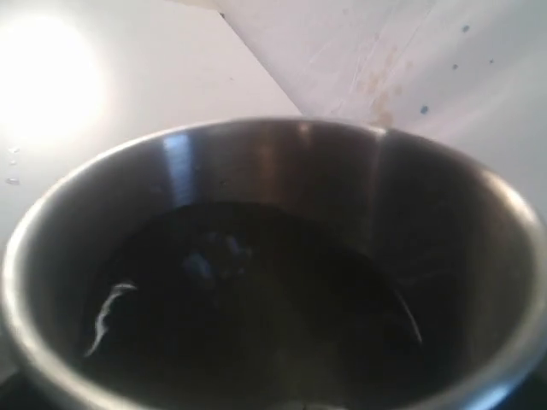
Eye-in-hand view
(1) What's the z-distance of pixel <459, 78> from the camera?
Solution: 51.6 centimetres
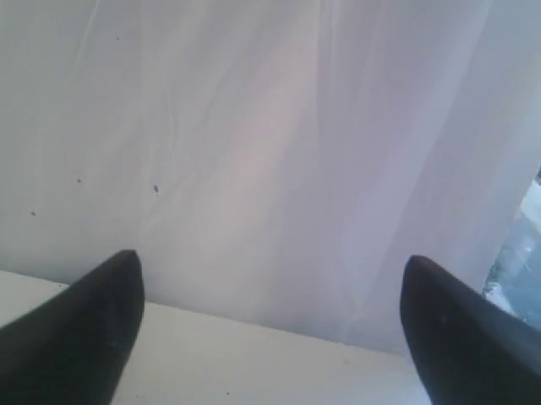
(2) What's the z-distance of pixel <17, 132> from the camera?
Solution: 50.1 centimetres
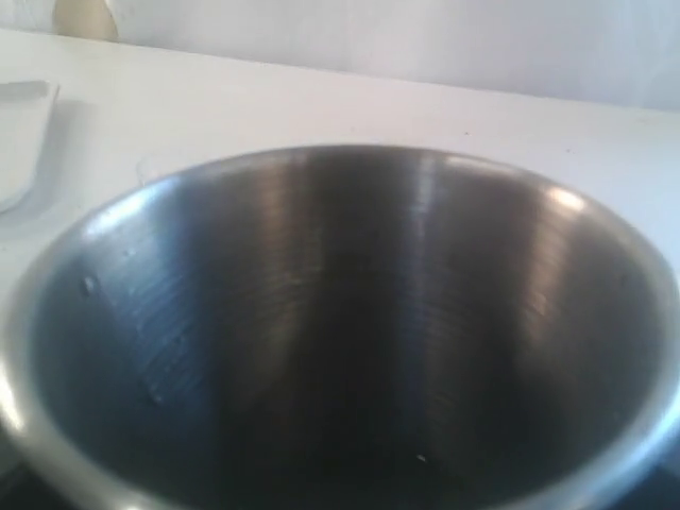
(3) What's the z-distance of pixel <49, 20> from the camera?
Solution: 72.1 centimetres
